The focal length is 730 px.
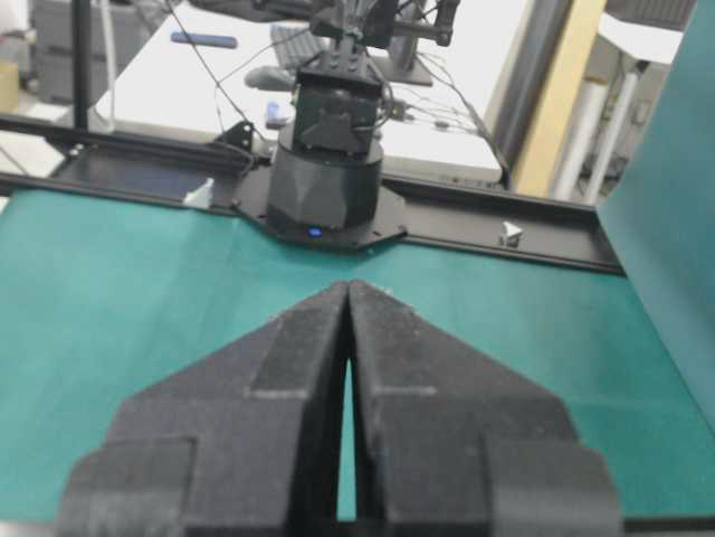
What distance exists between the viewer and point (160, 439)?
8.0cm

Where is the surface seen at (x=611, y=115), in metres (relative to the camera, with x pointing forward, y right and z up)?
(1.820, 0.650, 0.410)

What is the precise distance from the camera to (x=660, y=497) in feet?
1.795

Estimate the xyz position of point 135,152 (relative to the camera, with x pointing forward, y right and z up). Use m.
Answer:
(0.851, -0.253, 0.148)

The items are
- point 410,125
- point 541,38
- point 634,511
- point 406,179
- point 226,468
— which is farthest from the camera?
point 541,38

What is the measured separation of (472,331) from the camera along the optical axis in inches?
26.54

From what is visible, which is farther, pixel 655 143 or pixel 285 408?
pixel 655 143

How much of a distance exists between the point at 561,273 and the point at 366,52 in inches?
12.28

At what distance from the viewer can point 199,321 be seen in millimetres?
620

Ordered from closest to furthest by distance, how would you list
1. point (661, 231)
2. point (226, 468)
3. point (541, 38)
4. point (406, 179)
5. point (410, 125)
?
point (226, 468)
point (661, 231)
point (406, 179)
point (410, 125)
point (541, 38)

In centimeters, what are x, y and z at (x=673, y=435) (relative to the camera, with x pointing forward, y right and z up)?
(60.9, 26.9, -13.1)

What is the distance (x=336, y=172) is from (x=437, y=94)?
62.7 centimetres

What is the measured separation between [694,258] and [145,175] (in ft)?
1.880

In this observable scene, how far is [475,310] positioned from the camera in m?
0.703

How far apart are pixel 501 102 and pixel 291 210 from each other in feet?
4.018

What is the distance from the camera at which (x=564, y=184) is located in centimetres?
185.6

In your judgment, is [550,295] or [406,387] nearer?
[406,387]

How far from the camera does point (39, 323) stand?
1.872ft

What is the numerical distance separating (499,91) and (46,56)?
1834 mm

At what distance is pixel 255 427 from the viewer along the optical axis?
0.082 metres

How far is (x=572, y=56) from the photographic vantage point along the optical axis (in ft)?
5.569

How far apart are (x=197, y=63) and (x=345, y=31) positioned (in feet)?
2.016

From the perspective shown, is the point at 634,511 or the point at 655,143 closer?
the point at 634,511
